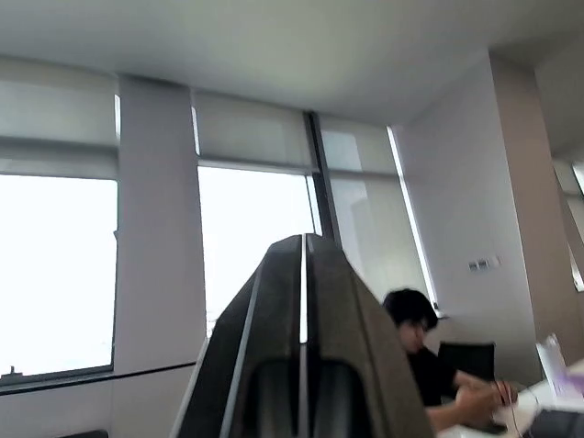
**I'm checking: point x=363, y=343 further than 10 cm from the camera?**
Nope

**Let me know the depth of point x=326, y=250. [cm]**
7.5

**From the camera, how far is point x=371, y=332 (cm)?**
5.9

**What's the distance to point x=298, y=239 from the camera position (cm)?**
8.3

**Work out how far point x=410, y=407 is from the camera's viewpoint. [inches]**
2.0

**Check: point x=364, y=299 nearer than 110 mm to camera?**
Yep

